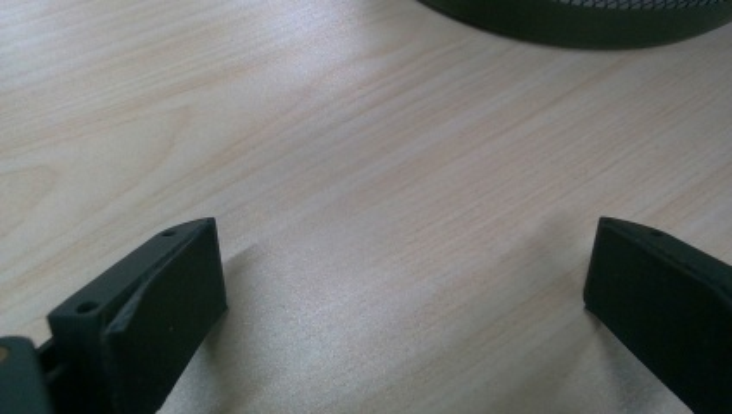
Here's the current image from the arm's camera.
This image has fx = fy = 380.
I'm checking: the spot at [605, 66] further than 6 centimeters from the camera? Yes or no?
Answer:
Yes
is the camera less than 20 centimeters away from the spot at [492, 83]
Yes or no?
Answer:
Yes
Of the spot at [391, 106] and the spot at [401, 230], which has the smaller depth? Use a full sentence.
Answer:
In the comparison between the spot at [391, 106] and the spot at [401, 230], the closer to the camera is the spot at [401, 230].
